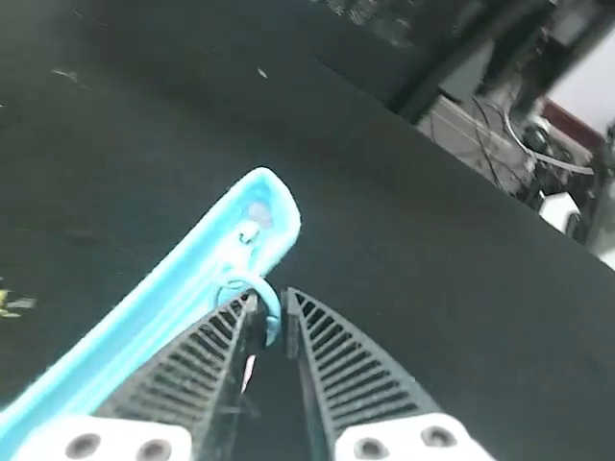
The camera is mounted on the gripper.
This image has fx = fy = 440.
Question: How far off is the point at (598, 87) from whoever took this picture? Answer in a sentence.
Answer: In camera coordinates, the point at (598, 87) has a depth of 1355 mm.

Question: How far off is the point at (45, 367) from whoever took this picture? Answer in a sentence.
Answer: In camera coordinates, the point at (45, 367) has a depth of 295 mm.

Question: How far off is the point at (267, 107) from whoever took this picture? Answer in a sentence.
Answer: In camera coordinates, the point at (267, 107) has a depth of 427 mm.

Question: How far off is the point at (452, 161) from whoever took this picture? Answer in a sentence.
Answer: In camera coordinates, the point at (452, 161) has a depth of 447 mm.

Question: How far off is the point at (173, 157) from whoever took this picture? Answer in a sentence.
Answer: In camera coordinates, the point at (173, 157) has a depth of 383 mm.

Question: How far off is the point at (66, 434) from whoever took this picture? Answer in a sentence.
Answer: In camera coordinates, the point at (66, 434) has a depth of 72 mm.

